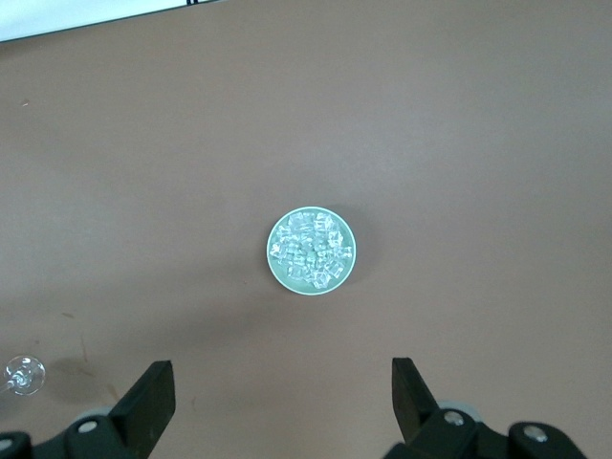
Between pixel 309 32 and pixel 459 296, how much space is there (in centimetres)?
49.0

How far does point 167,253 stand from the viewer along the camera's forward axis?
61.5 centimetres

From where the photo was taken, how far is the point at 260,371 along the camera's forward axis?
62.7 centimetres

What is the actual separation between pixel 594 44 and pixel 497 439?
70.7 centimetres

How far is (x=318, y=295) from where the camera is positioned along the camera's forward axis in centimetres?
61.5

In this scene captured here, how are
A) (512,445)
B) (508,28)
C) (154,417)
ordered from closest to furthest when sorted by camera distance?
(512,445), (154,417), (508,28)

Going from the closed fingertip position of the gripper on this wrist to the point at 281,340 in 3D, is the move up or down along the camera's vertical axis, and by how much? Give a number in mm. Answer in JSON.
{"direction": "down", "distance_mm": 125}

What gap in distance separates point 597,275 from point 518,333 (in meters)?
0.158

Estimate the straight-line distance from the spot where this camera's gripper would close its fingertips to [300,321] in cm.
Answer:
46.4

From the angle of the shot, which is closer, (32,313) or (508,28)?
(508,28)

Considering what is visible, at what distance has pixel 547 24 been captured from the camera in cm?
57.2

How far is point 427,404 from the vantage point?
11.3 cm

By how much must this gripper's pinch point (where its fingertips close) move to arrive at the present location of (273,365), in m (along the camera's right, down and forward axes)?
(-0.049, 0.169, 0.462)

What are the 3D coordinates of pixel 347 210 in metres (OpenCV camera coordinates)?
(0.064, -0.033, 0.603)

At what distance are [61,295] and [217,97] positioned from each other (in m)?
0.427

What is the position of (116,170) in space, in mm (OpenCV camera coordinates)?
(-316, -99, 605)

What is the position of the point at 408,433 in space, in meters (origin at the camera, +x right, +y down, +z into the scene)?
(0.034, 0.068, 0.123)

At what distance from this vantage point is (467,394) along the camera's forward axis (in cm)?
62.2

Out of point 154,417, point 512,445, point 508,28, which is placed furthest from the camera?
point 508,28

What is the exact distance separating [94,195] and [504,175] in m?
0.672

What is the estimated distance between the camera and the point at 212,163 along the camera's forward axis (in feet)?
1.972

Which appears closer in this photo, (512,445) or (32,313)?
(512,445)

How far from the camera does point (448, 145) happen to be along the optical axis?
591 millimetres

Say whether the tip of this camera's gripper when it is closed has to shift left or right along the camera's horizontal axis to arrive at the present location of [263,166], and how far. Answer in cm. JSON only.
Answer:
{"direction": "left", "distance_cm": 6.2}

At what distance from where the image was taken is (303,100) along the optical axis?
59.0 centimetres

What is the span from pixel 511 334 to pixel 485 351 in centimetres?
5.1

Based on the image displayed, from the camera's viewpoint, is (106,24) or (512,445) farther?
(106,24)
